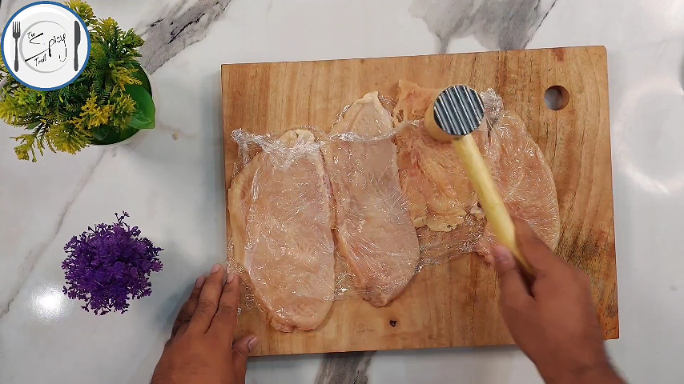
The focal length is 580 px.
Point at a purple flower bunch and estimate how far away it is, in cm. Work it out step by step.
Pixel: (110, 266)
Opposite edges: (66, 295), (149, 240)
Span in the image = √((149 − 66)² + (295 − 240)²) = 100 px
Actual span ≈ 9.2 cm
Depth = focal length × actual span / span in the image = 580 × 9.2 / 100 = 53.4 cm
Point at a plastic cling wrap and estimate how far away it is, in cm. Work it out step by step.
Pixel: (370, 204)
Opposite edges: (233, 245), (541, 154)
Span in the image = √((541 − 233)² + (245 − 154)²) = 321 px
Actual span ≈ 32.8 cm
Depth = focal length × actual span / span in the image = 580 × 32.8 / 321 = 59.3 cm
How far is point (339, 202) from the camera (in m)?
0.59
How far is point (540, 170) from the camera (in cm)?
59.6
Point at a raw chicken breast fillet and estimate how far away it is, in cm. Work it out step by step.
Pixel: (371, 202)
Opposite edges: (356, 102), (385, 305)
Span in the image = √((385 − 356)² + (305 − 102)²) = 205 px
Actual span ≈ 21.0 cm
Depth = focal length × actual span / span in the image = 580 × 21.0 / 205 = 59.4 cm
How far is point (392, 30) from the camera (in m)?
0.65
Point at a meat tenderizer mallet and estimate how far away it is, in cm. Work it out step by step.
Pixel: (458, 130)
Opposite edges: (444, 90), (530, 274)
Span in the image = √((530 − 444)² + (274 − 90)²) = 203 px
Actual span ≈ 19.3 cm
Depth = focal length × actual span / span in the image = 580 × 19.3 / 203 = 55.1 cm
